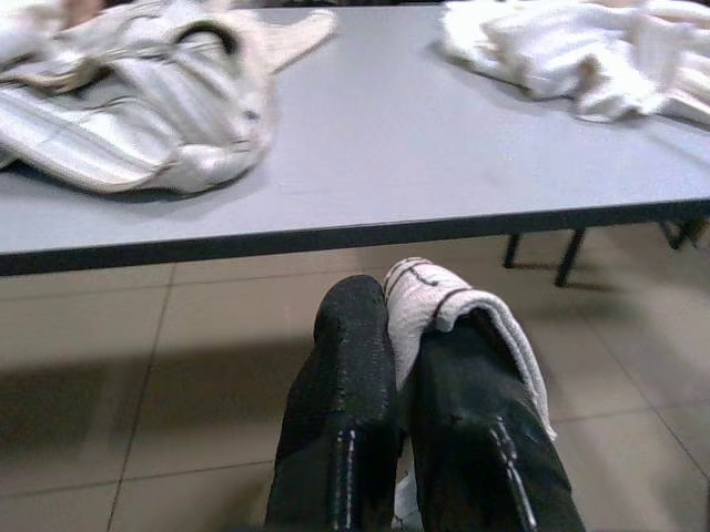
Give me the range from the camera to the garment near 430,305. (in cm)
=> About 6.8 centimetres from the camera.
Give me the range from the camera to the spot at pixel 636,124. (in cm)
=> Looks like 37.4 centimetres.
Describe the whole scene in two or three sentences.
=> A gripper with two dark fingers is in front of a light grey table, with a piece of whitish cloth at its fingertips. Crumpled pale fabric lies on the table at the left and right. The floor below is covered in beige tiles.
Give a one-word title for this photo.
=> Laundry
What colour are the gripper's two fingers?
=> Mostly black
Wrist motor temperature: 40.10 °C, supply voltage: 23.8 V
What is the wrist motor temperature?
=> The wrist motor temperature is 40.10 °C.
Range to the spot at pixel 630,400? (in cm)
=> Approximately 100.5 centimetres.
